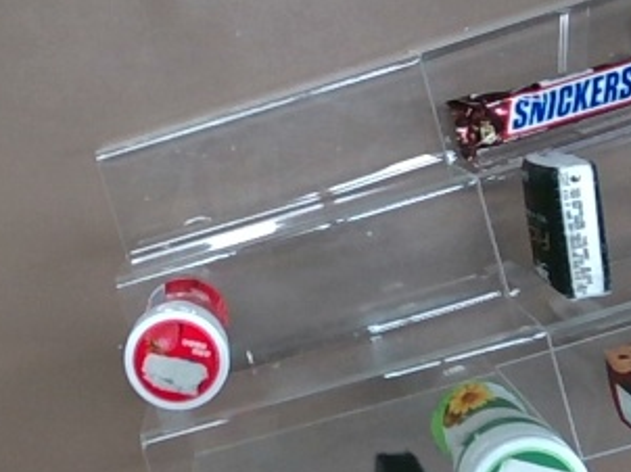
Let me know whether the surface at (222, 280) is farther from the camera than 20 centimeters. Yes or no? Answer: yes
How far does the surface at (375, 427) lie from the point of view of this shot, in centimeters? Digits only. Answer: 53
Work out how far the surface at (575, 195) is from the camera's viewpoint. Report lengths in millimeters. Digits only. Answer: 447
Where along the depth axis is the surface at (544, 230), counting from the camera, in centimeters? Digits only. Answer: 48
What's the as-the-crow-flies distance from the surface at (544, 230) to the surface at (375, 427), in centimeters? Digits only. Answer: 16
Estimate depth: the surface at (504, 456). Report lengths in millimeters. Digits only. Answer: 363
